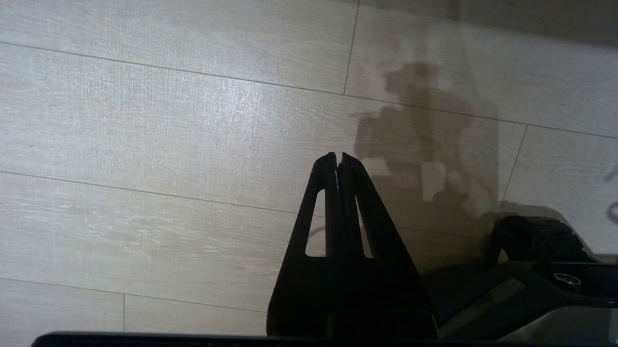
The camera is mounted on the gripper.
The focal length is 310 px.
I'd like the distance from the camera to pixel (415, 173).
0.500 m

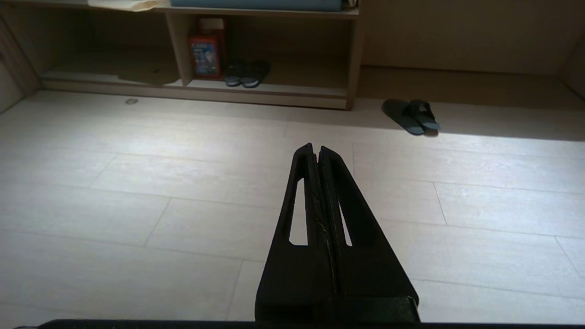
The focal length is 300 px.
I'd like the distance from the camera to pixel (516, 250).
0.856 m

